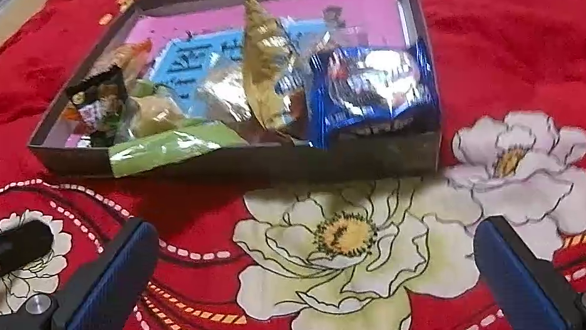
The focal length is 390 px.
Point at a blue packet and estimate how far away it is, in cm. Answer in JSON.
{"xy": [366, 90], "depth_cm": 19.8}
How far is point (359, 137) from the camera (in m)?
0.197
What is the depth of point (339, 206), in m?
0.204
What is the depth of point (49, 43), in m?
0.420
